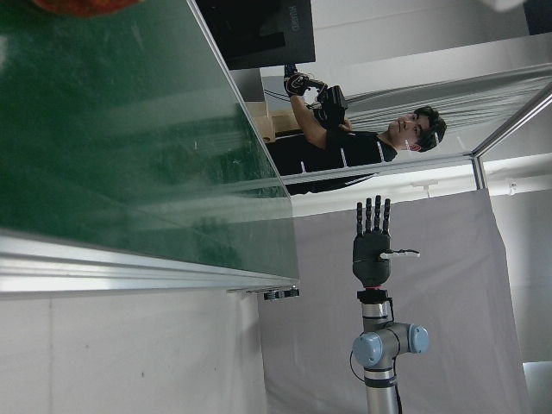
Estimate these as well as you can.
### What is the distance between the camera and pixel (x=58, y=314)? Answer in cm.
44.9 cm

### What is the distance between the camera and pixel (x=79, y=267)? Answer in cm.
18.9 cm

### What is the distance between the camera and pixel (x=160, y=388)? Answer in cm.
67.5 cm

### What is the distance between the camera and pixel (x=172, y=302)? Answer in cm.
76.8 cm

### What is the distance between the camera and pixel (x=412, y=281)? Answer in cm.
152.2 cm

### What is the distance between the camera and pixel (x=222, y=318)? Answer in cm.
109.8 cm

